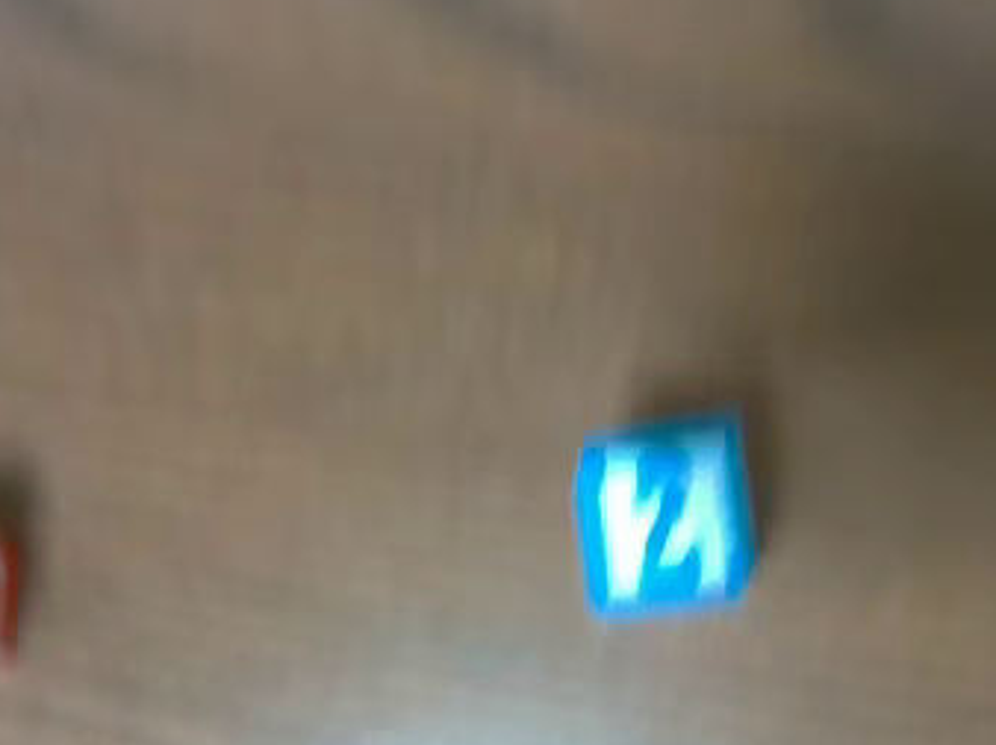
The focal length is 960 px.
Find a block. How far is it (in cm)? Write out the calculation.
Position in the image: (661, 487)
Endpoints: (580, 528), (749, 505)
Span in pixels = sqrt((749 - 580)**2 + (528 - 505)**2) = 171 px
True span ~ 3.1 cm
Distance = focal length * true span / span in pixels = 960 * 3.1 / 171 = 17.4 cm
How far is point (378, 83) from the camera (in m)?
0.22
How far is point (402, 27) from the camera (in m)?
0.22
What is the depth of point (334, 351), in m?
0.21
